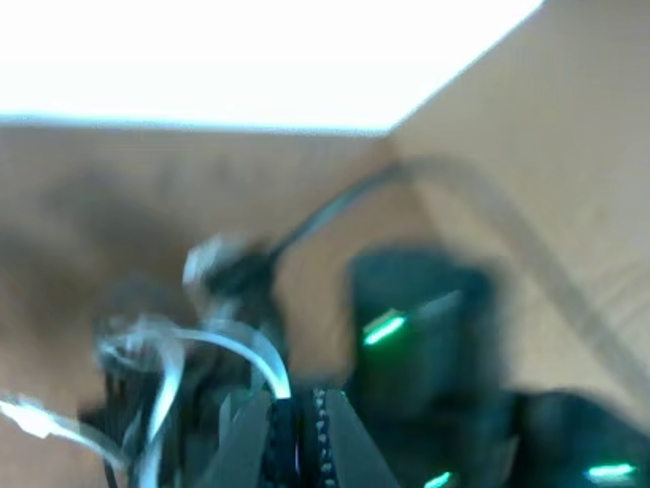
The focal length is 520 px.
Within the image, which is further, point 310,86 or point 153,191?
point 310,86

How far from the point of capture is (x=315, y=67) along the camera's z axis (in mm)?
683

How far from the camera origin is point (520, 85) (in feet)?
2.79

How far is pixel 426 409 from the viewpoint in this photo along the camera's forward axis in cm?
22.5

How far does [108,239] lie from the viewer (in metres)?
0.52

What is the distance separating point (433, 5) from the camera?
676mm

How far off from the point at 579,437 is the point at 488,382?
0.06m

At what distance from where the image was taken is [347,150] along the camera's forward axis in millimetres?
914

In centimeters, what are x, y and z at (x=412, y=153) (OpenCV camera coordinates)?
(16.5, -17.3, 99.4)

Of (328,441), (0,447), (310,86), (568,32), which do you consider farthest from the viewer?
(568,32)

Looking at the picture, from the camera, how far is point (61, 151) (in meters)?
0.53

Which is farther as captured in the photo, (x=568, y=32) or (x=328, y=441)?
(x=568, y=32)

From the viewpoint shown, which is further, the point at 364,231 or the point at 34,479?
the point at 364,231

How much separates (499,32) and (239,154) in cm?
48.1

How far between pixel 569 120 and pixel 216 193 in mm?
554

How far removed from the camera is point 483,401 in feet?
0.72

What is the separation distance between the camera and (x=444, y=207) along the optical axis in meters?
0.97

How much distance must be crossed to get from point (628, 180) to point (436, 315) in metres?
0.70

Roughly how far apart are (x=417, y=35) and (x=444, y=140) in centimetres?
25.7

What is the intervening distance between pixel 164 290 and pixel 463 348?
39.4 centimetres

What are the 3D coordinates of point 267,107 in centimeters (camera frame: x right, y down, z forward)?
(-8.2, -19.3, 72.5)

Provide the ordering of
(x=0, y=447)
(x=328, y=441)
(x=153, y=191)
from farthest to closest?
(x=153, y=191) > (x=0, y=447) > (x=328, y=441)

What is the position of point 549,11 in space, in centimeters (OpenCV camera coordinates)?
(34.7, -36.0, 80.9)
